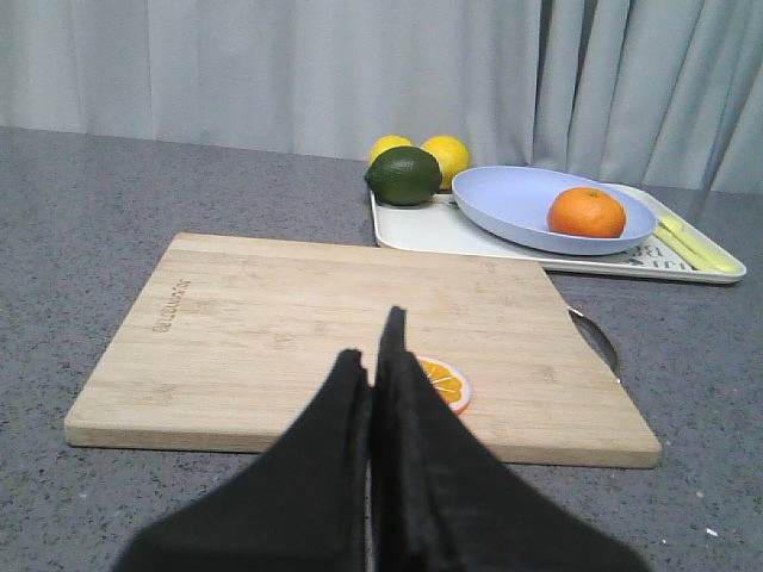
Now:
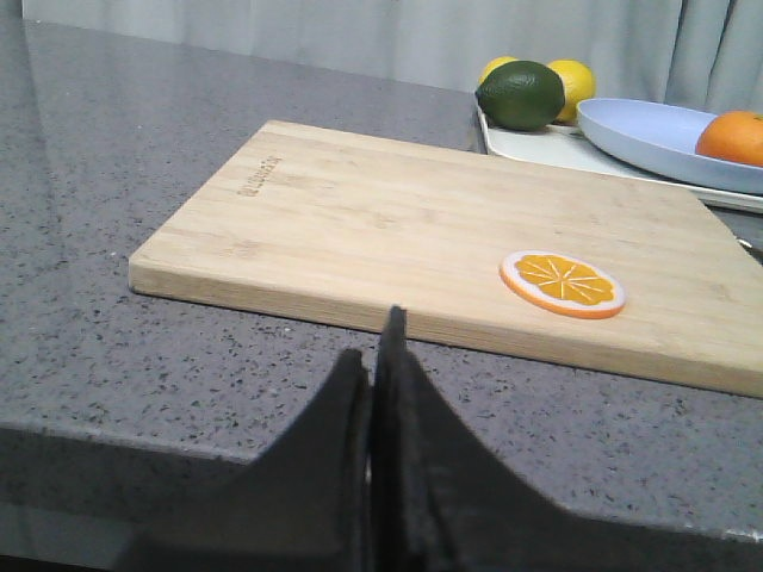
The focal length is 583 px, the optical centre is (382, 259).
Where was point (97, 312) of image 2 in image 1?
[41, 472]
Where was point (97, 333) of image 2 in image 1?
[44, 492]
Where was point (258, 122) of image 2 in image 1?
[167, 228]
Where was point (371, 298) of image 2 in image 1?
[269, 428]
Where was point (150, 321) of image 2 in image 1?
[88, 473]
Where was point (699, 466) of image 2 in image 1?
hidden
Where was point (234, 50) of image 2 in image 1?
[139, 137]
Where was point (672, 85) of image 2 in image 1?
[537, 144]
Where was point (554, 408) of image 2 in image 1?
hidden
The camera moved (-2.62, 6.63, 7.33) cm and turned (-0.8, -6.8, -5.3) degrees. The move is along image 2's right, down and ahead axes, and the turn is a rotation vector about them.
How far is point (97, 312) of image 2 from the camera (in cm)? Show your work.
Same point in image 1: (41, 472)
Lens distortion: small
Without the rotation = (41, 472) rotated by (0.8, 6.8, 5.3) degrees = (113, 423)
Shift in y = 423 - 312 = 111 px
Pixels from centre = 423 - 259 = 164 px
Depth = (focal length * move down - pixels from centre * move ahead) / shift = (583 * 6.63 - 164 * 7.33) / 111 = (3865.29 - 1202.12) / 111 = 2663.17 / 111 = 24.0 cm
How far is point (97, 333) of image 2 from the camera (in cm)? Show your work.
Same point in image 1: (44, 492)
Lens distortion: small
Without the rotation = (44, 492) rotated by (0.8, 6.8, 5.3) degrees = (114, 442)
Shift in y = 442 - 333 = 109 px
Pixels from centre = 442 - 259 = 183 px
Depth = (focal length * move down - pixels from centre * move ahead) / shift = (583 * 6.63 - 183 * 7.33) / 109 = (3865.29 - 1341.39) / 109 = 2523.9 / 109 = 23.2 cm
